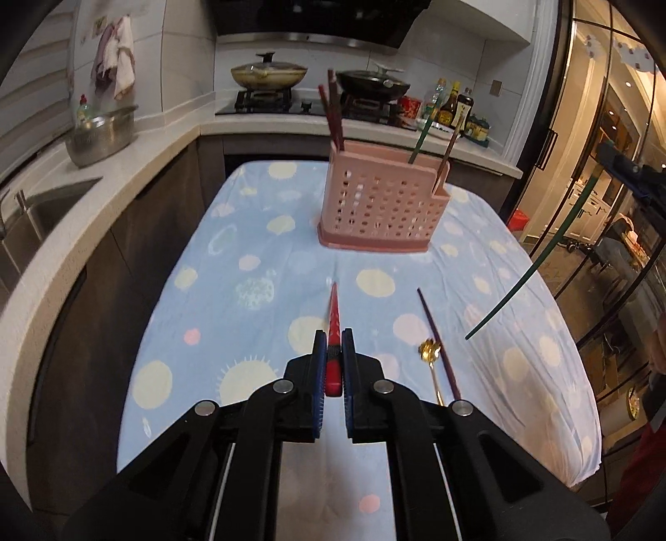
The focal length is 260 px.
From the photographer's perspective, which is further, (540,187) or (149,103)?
(540,187)

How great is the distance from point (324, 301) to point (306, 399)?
0.762 ft

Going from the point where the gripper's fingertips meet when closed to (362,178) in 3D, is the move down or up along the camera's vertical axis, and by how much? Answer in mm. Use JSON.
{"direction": "up", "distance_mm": 150}

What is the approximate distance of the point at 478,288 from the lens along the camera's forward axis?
14.48 inches

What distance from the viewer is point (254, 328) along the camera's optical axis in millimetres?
265

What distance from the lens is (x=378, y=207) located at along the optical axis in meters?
0.34

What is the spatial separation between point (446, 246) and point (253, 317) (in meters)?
0.35

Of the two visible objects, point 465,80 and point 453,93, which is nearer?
point 453,93

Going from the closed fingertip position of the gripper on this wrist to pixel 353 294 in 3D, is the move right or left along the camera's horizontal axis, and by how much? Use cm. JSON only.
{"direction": "right", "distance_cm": 2.6}

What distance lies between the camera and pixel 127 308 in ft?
1.31

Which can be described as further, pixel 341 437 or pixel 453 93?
pixel 453 93

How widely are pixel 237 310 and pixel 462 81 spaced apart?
1618 millimetres

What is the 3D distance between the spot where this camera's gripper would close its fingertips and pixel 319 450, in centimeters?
13.6

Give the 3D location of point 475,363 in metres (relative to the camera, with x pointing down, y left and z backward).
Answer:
(0.116, -0.177, -0.269)

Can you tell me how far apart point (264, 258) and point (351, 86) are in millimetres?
869

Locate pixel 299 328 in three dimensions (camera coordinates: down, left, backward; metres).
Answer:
(0.064, 0.037, -0.274)

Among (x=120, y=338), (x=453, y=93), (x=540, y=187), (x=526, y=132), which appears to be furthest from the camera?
(x=540, y=187)

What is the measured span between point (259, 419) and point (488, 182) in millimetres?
1181

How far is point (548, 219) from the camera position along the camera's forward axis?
1857 mm

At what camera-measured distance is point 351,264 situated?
35.9 centimetres

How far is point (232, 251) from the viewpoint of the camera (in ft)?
1.12

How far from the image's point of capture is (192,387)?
0.20 meters

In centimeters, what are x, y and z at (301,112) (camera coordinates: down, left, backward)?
(-55.5, 11.2, -77.9)

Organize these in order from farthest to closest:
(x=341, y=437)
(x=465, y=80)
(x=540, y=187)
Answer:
(x=540, y=187)
(x=465, y=80)
(x=341, y=437)

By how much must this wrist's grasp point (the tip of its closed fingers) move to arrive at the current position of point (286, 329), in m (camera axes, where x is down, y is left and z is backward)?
(0.030, 0.051, -0.141)

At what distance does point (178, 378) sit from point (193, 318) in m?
0.07

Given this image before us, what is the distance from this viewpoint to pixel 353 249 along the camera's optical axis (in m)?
0.38
